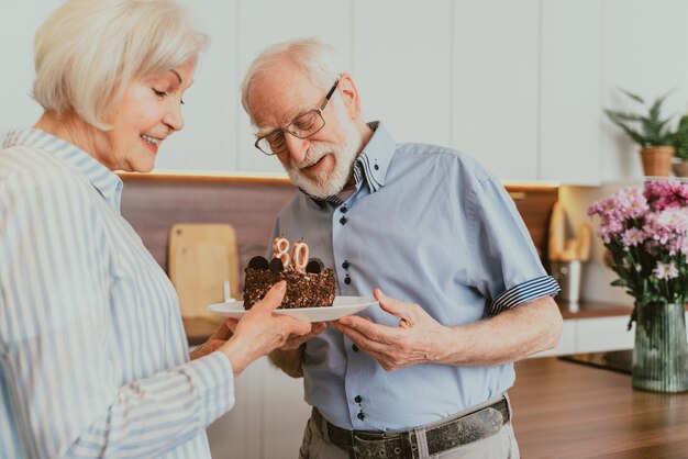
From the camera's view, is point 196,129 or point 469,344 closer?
point 469,344

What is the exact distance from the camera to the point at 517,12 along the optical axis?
329cm

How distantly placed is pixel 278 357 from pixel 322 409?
7.0 inches

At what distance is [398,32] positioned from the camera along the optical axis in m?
3.02

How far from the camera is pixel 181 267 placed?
290cm

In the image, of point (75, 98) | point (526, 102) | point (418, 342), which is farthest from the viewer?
point (526, 102)

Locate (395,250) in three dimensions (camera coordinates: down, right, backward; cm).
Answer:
(4, 9, -138)

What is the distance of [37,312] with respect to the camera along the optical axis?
2.56 feet

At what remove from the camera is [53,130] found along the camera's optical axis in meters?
0.96

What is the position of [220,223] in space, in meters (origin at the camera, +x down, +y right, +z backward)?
(-0.02, -0.49, -3.04)

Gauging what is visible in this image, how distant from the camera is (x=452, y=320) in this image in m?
1.34

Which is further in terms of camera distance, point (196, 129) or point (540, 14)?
point (540, 14)

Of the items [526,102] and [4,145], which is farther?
[526,102]

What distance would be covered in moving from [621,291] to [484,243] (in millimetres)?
2409

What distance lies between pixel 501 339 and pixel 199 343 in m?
1.42

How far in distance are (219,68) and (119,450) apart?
2.05 meters

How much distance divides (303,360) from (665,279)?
983 millimetres

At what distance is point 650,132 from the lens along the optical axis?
357 centimetres

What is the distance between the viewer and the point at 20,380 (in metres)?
0.78

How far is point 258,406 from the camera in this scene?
7.01 ft

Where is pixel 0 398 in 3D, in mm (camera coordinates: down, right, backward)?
(187, -381, -847)

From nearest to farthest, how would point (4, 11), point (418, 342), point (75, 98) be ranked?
point (75, 98), point (418, 342), point (4, 11)

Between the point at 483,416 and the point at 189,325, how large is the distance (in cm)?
156
